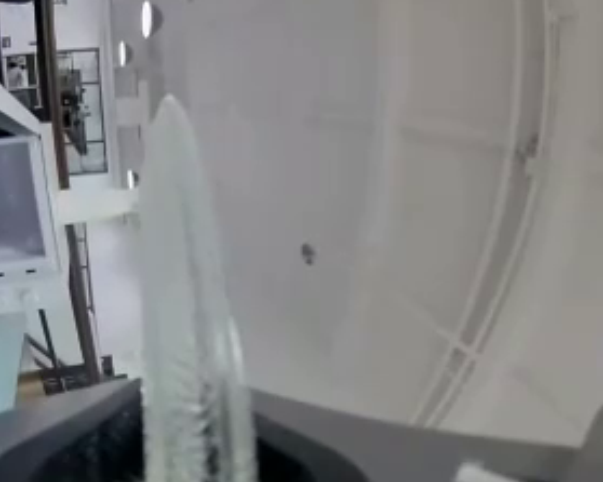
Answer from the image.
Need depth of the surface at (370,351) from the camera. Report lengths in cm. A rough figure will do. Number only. 341
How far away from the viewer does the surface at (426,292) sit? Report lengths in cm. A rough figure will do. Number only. 287
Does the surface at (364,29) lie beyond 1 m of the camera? Yep
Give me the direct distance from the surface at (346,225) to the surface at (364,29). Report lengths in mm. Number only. 1829
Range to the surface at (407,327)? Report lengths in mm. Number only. 3055
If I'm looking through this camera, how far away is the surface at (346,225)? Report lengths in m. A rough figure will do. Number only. 3.45
